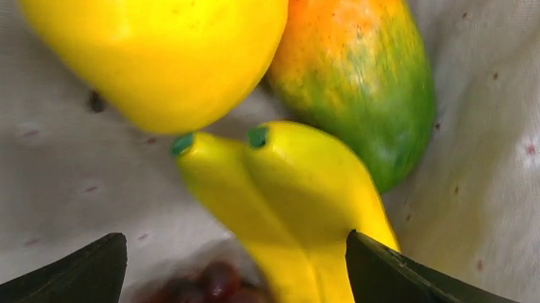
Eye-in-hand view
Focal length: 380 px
Someone meant to say 'the left one' of the mango at x=356, y=61 and the round yellow fruit at x=153, y=32, as the camera sees them, but said 'the right one' by mistake. Which did they intend, the mango at x=356, y=61 or the round yellow fruit at x=153, y=32?
The round yellow fruit

Printed on a clear overhead transparency and flipped over, which side of the mango at x=356, y=61 would the round yellow fruit at x=153, y=32 show up on, right or left?
Right

With only the camera's flash lighting them and equally reflective surfaces, which should I tell someone will look brighter, the mango at x=356, y=61 or the round yellow fruit at x=153, y=32?
The round yellow fruit

Suppose both were swapped for identical balls at the same spots. Which ball would appear tinier, the mango at x=356, y=61 or the round yellow fruit at x=153, y=32?
The mango

